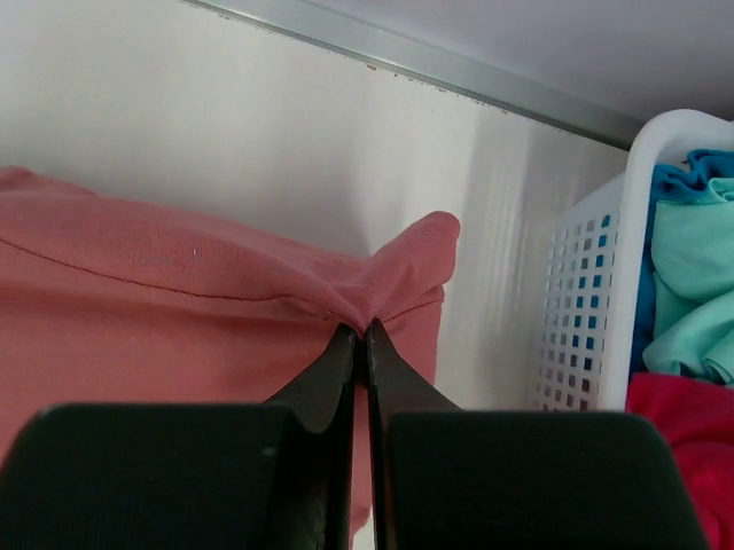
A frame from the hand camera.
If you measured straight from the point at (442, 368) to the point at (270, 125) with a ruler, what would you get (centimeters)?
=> approximately 18.0 cm
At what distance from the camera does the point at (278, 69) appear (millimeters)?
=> approximately 262 mm
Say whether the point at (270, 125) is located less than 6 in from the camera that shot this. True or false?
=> false
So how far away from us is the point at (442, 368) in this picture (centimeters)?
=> approximately 28.2 cm
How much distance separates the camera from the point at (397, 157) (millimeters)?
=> approximately 281 mm
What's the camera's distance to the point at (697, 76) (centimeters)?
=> approximately 29.0 cm
